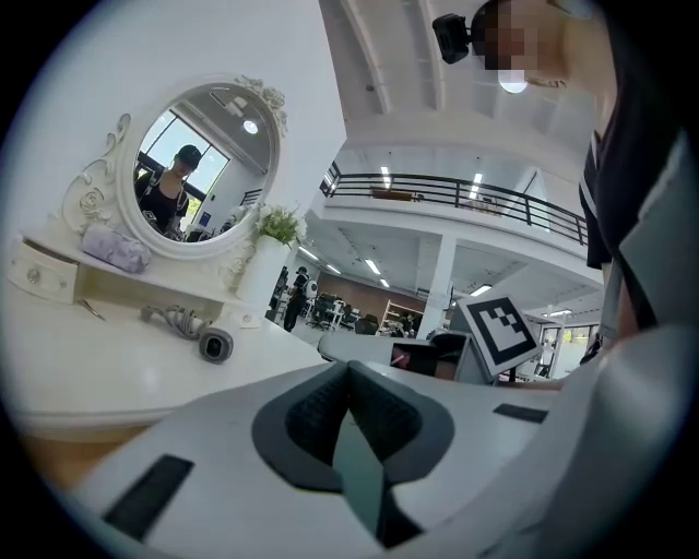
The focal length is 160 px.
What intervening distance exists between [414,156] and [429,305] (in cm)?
397.3

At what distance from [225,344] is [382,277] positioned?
4741mm

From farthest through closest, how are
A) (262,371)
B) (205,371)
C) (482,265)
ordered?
(482,265), (262,371), (205,371)

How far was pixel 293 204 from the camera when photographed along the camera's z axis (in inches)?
27.72

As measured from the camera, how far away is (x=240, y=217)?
1.792ft

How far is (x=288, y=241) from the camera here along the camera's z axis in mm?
553

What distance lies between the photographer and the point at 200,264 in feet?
1.35

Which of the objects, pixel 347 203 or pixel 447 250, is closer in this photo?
pixel 447 250

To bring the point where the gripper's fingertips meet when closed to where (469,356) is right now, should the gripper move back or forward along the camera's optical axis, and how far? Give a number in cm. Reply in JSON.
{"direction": "back", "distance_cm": 1.9}

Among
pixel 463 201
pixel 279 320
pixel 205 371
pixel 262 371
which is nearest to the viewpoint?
pixel 205 371

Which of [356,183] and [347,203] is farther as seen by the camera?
[356,183]

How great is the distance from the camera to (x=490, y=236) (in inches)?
75.45

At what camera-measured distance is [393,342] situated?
0.11 metres

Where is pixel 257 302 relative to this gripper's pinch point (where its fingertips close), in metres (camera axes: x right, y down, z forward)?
(-0.327, 0.044, 0.423)

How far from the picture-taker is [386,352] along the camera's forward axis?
0.11 meters

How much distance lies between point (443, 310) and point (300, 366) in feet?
6.93

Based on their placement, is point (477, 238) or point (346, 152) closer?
point (477, 238)

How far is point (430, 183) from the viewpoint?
275.6cm

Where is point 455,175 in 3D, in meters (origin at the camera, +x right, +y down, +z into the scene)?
(2.851, -2.650, 3.492)

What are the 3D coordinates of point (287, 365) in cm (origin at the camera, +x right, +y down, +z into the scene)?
(-15.5, 23.3, 38.0)

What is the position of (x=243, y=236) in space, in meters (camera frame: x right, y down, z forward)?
(-0.370, -0.138, 0.516)

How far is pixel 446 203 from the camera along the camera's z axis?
2.50 m

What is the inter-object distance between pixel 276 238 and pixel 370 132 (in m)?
4.63

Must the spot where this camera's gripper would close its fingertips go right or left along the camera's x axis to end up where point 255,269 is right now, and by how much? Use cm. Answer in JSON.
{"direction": "left", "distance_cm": 32.4}

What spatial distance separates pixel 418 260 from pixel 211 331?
3754 mm

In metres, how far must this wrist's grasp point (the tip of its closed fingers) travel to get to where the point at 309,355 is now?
0.46

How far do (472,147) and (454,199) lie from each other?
1.80m
